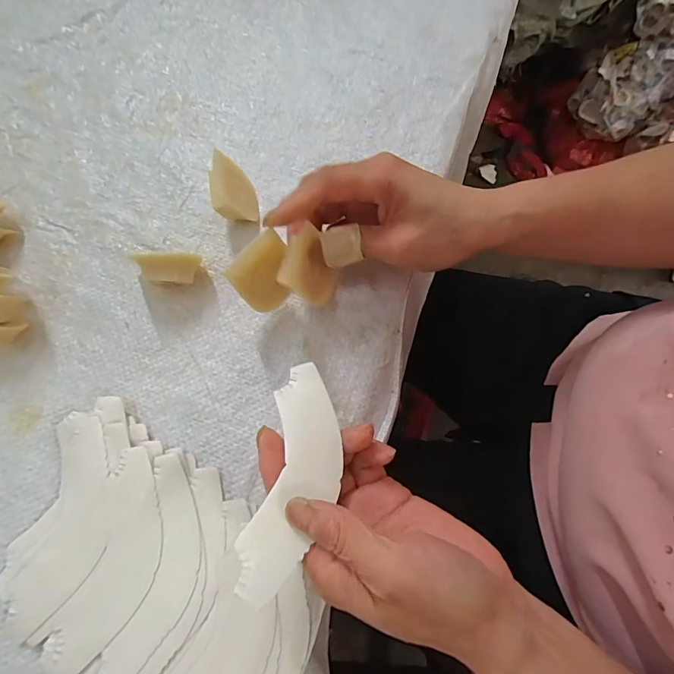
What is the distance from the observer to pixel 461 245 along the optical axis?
243mm

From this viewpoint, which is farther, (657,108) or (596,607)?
(657,108)

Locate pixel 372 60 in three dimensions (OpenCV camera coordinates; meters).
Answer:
(0.029, -0.227, 0.358)

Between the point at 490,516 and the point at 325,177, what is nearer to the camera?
the point at 325,177

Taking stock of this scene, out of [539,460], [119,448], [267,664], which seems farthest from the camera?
[539,460]

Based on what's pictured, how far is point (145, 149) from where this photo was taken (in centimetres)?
33.4

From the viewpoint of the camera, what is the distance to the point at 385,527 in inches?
8.88

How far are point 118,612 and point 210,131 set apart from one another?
32.5cm

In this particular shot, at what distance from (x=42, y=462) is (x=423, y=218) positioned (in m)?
0.267

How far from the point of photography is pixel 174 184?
0.324 metres

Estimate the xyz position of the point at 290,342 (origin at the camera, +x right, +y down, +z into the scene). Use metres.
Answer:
(-0.031, 0.004, 0.287)

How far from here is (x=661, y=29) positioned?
0.932 m

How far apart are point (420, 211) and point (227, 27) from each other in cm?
27.5

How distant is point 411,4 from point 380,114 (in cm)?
11.9

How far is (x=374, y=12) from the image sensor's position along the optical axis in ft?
1.229

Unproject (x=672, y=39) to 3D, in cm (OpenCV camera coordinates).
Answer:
(71.8, -63.6, 93.4)

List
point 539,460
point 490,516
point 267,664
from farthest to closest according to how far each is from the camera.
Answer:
point 490,516 > point 539,460 > point 267,664

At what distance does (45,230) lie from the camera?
0.313 m

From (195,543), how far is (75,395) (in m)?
0.121

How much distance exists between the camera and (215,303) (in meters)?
0.297

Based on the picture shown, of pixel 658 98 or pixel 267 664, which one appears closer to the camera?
pixel 267 664

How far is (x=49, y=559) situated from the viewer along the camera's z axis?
0.240m

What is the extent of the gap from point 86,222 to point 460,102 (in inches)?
11.73
